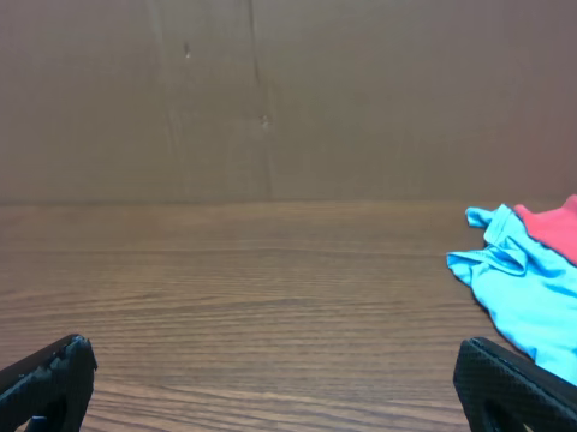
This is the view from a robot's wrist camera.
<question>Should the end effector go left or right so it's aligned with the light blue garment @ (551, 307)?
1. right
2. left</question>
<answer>1</answer>
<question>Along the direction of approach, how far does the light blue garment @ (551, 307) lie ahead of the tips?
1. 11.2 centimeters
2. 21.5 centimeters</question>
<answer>2</answer>
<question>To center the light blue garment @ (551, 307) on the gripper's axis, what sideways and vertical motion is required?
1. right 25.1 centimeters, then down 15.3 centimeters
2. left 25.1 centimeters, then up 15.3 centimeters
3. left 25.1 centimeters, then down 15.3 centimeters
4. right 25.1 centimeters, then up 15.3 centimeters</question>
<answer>1</answer>
